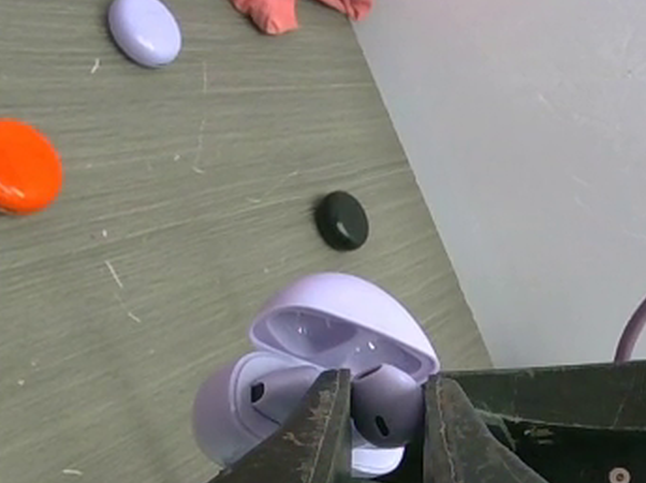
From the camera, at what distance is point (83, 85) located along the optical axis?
18.21 inches

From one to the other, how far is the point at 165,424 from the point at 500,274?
17.28 inches

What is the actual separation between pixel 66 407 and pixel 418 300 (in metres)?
0.354

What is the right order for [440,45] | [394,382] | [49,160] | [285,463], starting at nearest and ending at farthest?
[285,463], [394,382], [49,160], [440,45]

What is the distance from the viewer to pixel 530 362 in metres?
0.746

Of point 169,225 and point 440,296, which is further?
point 440,296

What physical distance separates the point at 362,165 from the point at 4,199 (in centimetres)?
34.7

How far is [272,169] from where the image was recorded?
1.860 ft

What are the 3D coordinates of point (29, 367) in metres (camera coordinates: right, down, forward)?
(-0.143, 0.062, 0.368)

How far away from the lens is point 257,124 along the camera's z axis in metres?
0.573

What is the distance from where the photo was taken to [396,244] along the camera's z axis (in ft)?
2.169

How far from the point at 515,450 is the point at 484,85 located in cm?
57.7

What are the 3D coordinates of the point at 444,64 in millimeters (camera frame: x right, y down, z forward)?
(124, -178, 750)

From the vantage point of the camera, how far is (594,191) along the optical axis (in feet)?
2.241

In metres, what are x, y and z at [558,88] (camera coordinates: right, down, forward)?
(0.223, -0.144, 0.688)

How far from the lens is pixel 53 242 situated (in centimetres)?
40.6

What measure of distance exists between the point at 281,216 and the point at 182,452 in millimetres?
203

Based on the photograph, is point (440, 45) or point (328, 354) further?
point (440, 45)

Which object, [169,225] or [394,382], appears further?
[169,225]

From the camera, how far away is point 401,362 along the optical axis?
160 millimetres

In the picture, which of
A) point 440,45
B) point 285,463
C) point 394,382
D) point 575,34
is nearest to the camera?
point 285,463

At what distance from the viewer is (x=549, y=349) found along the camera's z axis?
2.405 feet

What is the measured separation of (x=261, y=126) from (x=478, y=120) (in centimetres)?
26.2
